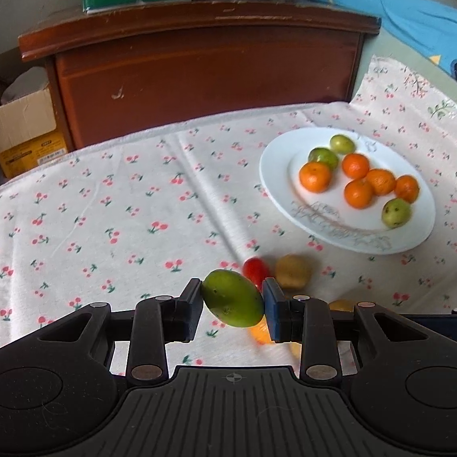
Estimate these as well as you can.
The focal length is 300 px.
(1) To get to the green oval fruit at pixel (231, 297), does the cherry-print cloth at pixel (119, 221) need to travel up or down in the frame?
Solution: down
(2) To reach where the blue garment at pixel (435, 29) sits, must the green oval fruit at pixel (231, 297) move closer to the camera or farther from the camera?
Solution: farther
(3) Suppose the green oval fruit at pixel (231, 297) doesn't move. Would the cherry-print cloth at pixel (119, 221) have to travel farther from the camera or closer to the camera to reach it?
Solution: closer
